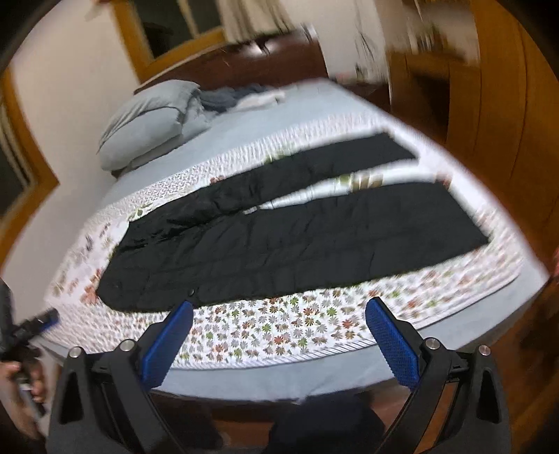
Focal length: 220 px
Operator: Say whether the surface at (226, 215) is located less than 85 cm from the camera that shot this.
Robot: Yes
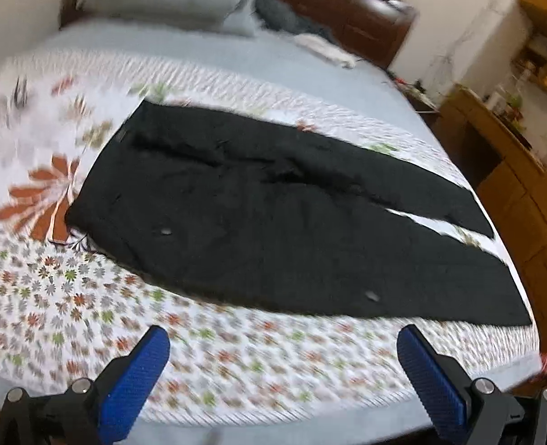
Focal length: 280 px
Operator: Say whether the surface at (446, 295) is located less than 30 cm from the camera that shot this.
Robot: No
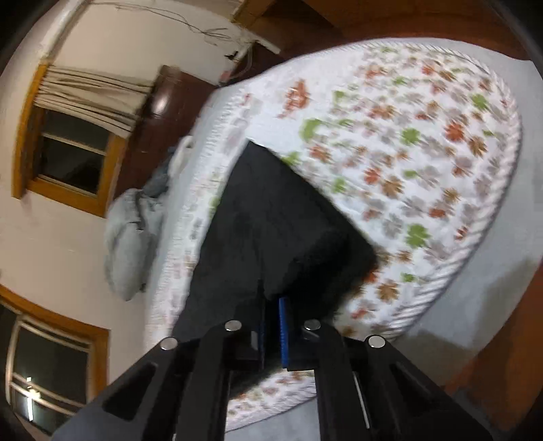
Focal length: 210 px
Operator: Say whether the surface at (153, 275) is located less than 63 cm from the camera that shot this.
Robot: No
